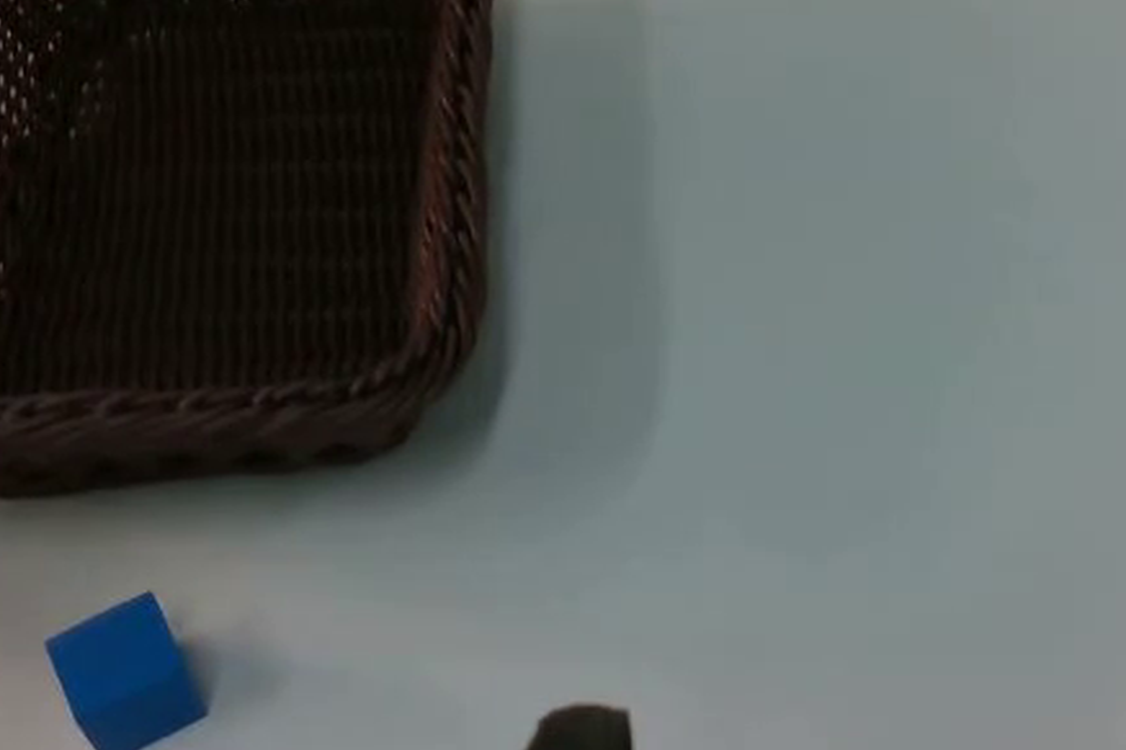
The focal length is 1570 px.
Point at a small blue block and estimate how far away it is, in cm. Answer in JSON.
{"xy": [127, 686], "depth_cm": 40.4}
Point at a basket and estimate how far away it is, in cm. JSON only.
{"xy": [184, 76], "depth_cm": 60.2}
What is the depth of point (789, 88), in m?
0.600
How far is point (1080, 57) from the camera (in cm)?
60.8
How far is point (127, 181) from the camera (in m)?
0.564
